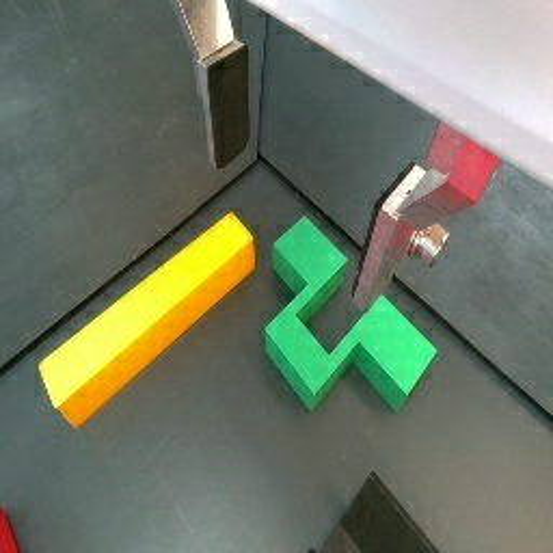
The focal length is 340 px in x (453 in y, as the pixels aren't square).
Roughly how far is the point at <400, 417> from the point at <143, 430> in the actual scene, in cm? 21.9 centimeters
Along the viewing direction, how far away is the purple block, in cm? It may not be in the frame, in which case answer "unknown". unknown
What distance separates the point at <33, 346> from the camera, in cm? 31.9 centimeters
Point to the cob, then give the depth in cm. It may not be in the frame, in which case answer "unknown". unknown
